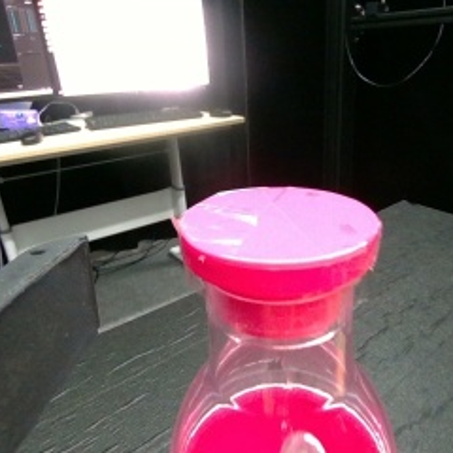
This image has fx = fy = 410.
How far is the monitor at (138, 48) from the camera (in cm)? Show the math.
True size ~ 59.2 cm
Endpoints: (50, 48), (204, 48)
Apparent size = 204 - 50 = 154 px
Distance from the camera = focal length * true size / apparent size = 410 * 59.2 / 154 = 157.6 cm
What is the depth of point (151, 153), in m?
1.877
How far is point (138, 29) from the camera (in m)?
1.595
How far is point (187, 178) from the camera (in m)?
2.051
